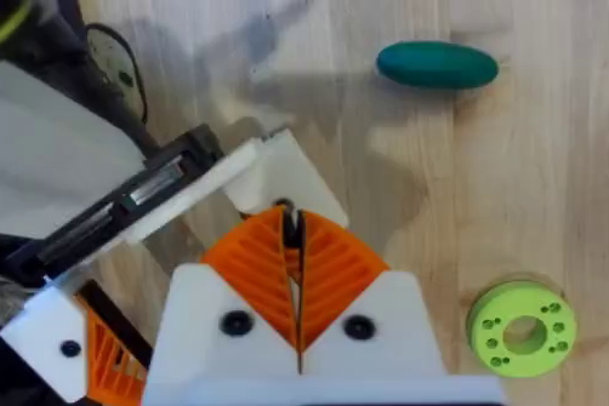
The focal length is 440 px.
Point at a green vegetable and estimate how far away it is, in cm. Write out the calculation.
Position in the image: (438, 63)
Edges: (376, 60), (499, 70)
Apparent span = sqrt((499 - 376)**2 + (70 - 60)**2) = 123 px
Physical span ~ 9.2 cm
Distance = focal length * physical span / apparent span = 440 * 9.2 / 123 = 32.9 cm
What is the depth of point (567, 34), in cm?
34.2
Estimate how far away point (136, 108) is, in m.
0.37
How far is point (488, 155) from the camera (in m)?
0.37
